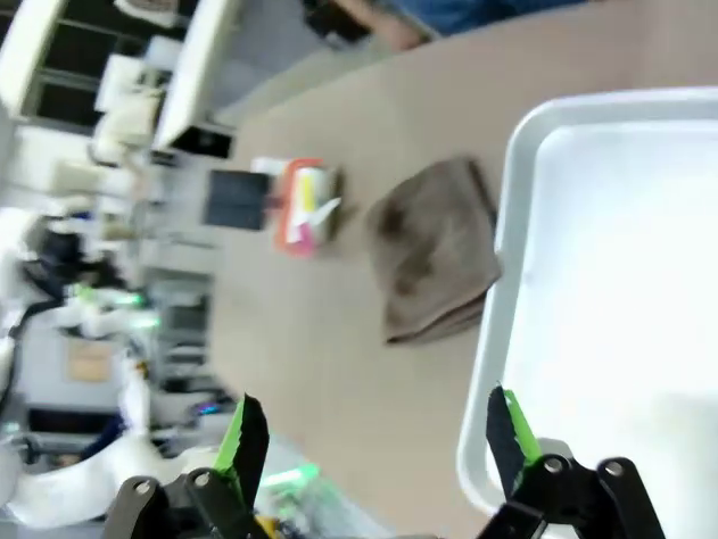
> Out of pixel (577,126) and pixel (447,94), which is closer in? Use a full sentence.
Depth-wise, of pixel (577,126) and pixel (447,94), the nearer is pixel (577,126).
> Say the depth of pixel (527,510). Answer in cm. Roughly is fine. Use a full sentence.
As far as I can tell, pixel (527,510) is 7 centimeters from the camera.
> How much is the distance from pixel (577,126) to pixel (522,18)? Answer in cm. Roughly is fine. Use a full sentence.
Measured point to point, pixel (577,126) and pixel (522,18) are 15 centimeters apart.
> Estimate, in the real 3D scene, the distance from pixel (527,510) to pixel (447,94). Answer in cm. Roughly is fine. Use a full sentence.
A string stretched from pixel (527,510) to pixel (447,94) would measure 44 centimeters.
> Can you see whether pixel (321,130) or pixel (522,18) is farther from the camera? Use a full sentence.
From the camera's viewpoint, the farther of pixel (321,130) and pixel (522,18) is pixel (321,130).
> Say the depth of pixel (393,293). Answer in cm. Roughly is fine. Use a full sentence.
The camera's distance to pixel (393,293) comes out to 44 centimeters.
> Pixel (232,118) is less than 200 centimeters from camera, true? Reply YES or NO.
NO
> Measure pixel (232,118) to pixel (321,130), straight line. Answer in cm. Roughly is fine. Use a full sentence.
The actual distance between pixel (232,118) and pixel (321,130) is close to 287 centimeters.
